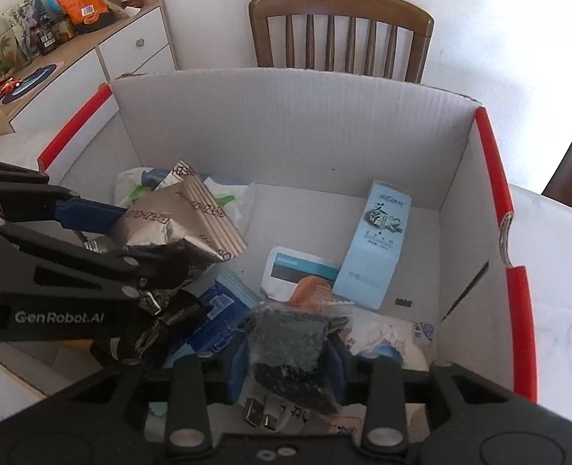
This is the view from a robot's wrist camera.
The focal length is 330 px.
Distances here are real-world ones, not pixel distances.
From point (318,361) to point (336,46) it is 89.8 cm.
Point (523,57) sits 65.3 cm from the camera.
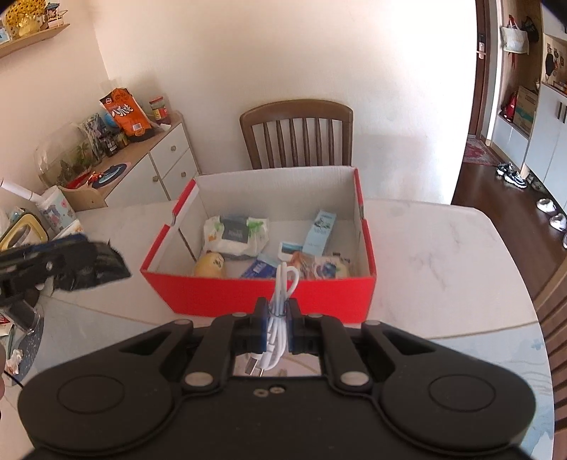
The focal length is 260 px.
From point (297,185) to point (389,76) it is 79.4 cm.
Point (56,199) sits 57.6 cm from the camera.
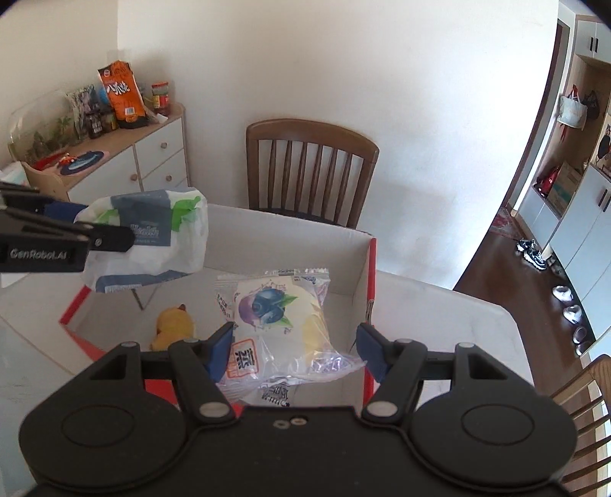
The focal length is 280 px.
From point (68,359) to point (530,228) it is 308.2 cm.
Point (358,72) sits 75.7 cm from the camera.
